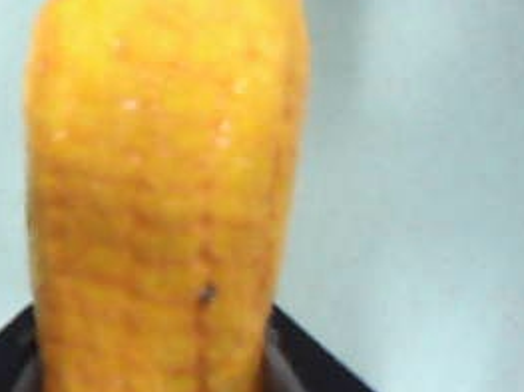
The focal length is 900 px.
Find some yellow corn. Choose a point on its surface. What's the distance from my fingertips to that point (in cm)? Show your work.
Where the fingertips would meet: at (150, 327), depth ≈ 13.4 cm
Yellow corn: at (168, 58), depth ≈ 10.0 cm
Forward = object depth − fingertip depth = 10.0 − 13.4 = -3.4 cm
Right of the fingertips ≈ 0.2 cm
Down from the fingertips ≈ -3.7 cm
Total distance = √(forward² + right² + down²) = √((-3.4)² + 0.2² + (-3.7)²) = 5.0 cm
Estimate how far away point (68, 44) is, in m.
0.10
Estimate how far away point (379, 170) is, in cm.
16.1
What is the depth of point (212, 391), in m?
0.10
